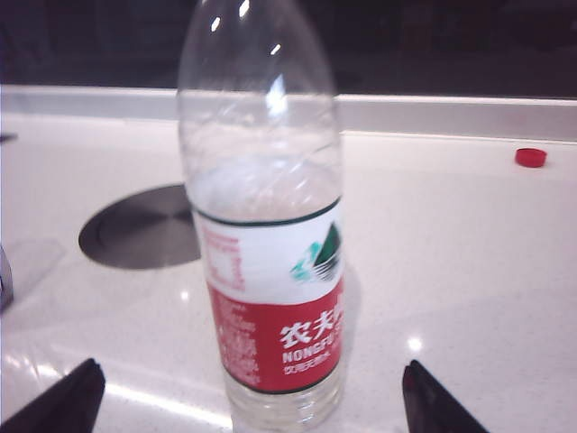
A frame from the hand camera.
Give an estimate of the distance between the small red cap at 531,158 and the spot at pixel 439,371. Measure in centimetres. 35.9 cm
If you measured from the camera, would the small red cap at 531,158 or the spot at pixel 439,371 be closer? The spot at pixel 439,371
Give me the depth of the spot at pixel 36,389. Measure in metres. 0.240 m
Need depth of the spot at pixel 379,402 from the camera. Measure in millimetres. 226 mm
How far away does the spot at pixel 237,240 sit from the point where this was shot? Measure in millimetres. 152 mm
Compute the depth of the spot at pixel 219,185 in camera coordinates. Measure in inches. 5.9 in
